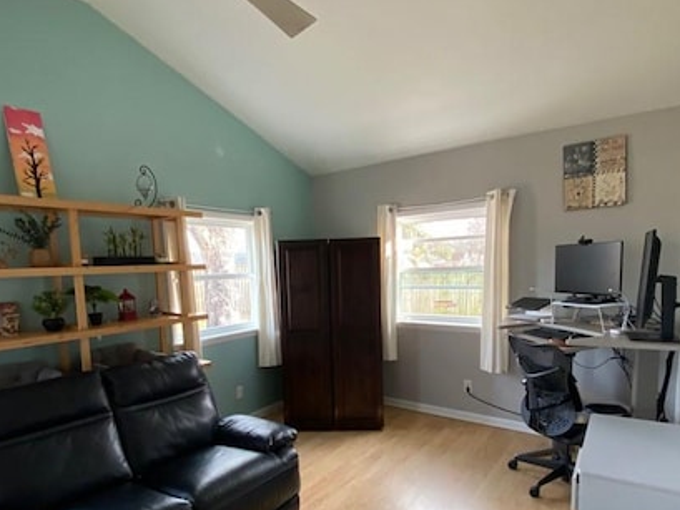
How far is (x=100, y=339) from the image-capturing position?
9.31ft

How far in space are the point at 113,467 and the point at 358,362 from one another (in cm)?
215

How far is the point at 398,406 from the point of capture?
4194 millimetres

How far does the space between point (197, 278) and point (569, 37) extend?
2.97 m

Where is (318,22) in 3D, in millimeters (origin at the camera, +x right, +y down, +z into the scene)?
(-142, -1326, 2755)

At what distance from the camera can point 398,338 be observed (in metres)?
4.21

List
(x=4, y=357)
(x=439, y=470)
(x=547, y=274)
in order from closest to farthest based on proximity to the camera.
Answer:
1. (x=4, y=357)
2. (x=439, y=470)
3. (x=547, y=274)

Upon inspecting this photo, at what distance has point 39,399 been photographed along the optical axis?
189cm

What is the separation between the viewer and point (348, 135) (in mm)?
3937

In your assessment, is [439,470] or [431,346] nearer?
[439,470]

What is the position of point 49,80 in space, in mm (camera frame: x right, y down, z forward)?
(-1787, -1041, 2728)

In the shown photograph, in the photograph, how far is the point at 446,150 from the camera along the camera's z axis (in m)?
3.99

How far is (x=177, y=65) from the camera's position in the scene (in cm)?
342

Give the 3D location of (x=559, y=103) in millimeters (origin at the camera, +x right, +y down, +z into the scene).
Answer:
(1482, -995, 3253)

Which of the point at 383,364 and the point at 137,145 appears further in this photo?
the point at 383,364

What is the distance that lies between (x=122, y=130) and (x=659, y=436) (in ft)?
11.6

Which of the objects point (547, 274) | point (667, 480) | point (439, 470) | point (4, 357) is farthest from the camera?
point (547, 274)

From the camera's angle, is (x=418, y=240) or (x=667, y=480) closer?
(x=667, y=480)

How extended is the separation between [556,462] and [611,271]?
4.20 ft

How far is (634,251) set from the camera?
126 inches

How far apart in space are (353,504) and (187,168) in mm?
2723

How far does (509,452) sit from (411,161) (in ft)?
8.48

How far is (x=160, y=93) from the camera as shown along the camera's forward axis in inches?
132
